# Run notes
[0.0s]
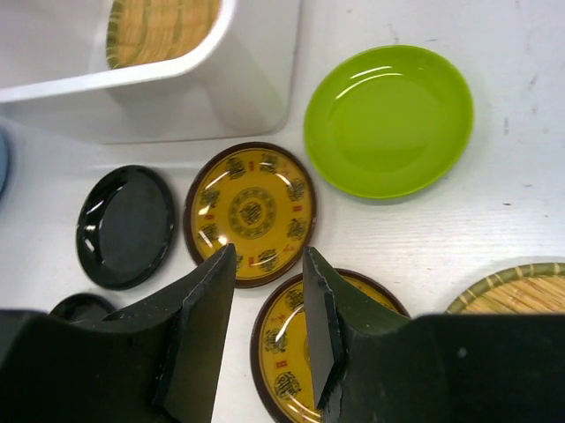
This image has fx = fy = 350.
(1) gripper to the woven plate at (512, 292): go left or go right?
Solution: Right, I think.
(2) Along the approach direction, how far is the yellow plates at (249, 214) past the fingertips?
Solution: Approx. 14.9 centimeters.
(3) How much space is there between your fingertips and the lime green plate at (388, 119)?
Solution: That's about 23.2 centimeters.
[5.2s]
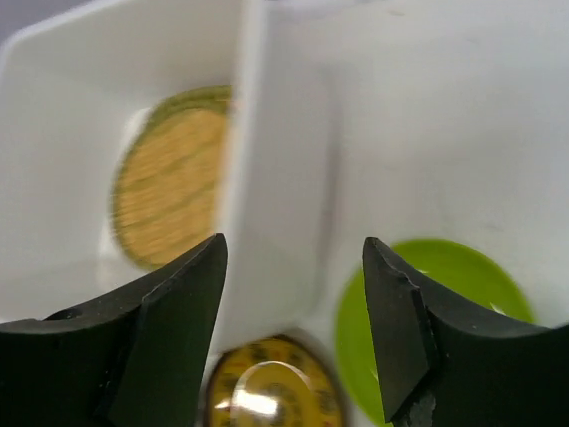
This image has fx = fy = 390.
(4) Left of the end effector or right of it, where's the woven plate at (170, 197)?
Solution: Left, as far as I can tell.
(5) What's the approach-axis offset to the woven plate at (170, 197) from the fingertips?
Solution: 17.1 centimeters along the approach axis.
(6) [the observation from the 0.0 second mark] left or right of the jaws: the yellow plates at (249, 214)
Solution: I'm going with left.
